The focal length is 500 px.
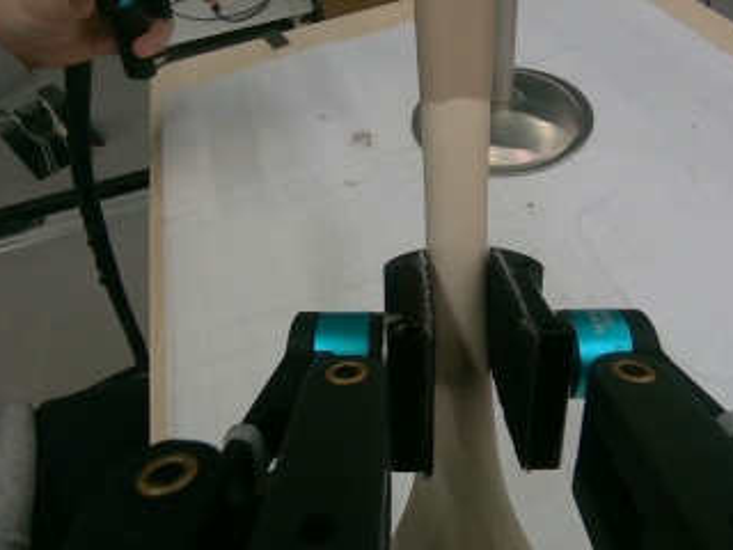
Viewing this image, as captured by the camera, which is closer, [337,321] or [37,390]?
[337,321]

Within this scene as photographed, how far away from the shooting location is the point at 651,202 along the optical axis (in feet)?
1.064

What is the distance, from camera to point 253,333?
314mm

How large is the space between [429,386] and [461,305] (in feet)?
0.099

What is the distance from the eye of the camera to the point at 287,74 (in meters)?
0.508

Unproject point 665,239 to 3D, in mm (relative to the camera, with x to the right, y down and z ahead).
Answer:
(191, -23, 303)

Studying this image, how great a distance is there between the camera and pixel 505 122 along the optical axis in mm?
392

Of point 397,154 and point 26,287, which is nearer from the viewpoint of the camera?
point 397,154

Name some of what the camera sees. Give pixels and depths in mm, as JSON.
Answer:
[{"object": "spatula", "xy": [461, 230], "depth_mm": 97}]

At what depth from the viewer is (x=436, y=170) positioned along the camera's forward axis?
0.096 m

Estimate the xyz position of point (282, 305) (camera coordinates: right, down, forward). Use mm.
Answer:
(-52, 20, 323)

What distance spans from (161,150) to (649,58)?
0.448m

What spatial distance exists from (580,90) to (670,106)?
0.238ft

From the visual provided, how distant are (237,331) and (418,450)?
0.838 ft

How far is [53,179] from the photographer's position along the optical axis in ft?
5.169

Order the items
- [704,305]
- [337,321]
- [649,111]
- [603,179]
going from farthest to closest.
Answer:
[649,111] > [603,179] > [704,305] > [337,321]

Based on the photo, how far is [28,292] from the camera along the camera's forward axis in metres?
1.297

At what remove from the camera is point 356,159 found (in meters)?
0.404
